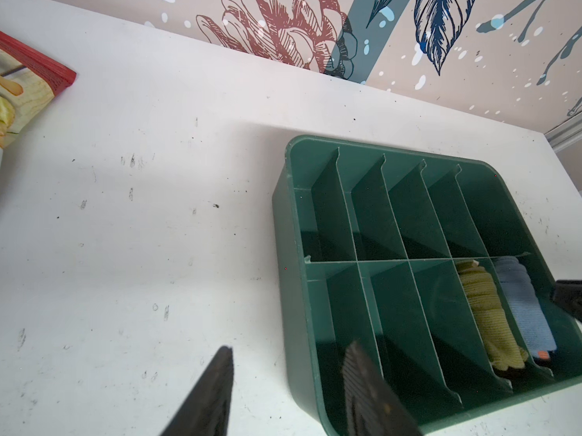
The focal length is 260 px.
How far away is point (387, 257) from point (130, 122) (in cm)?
31.9

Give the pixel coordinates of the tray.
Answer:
(282,221)

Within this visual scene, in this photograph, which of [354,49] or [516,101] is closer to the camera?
[354,49]

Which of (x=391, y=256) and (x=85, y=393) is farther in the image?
(x=391, y=256)

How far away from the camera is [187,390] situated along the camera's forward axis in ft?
0.722

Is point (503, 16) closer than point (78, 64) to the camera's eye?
No

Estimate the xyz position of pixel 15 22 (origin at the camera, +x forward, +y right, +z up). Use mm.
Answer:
(295, -323, 214)

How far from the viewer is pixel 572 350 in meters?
0.277

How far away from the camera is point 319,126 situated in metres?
0.395

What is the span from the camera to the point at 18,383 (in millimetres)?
189

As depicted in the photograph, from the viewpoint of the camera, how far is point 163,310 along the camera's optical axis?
23.6 centimetres

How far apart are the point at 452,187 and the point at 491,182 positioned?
0.198 ft

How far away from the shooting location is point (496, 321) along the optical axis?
0.256 meters

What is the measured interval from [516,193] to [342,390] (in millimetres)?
494

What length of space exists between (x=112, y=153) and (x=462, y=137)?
589mm

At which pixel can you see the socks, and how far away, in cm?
[487, 314], 26.1 cm

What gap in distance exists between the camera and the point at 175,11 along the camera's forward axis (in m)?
0.363

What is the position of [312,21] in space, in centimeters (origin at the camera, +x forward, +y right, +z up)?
(39.8, 3.4, 28.6)

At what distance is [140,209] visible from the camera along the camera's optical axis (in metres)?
0.262
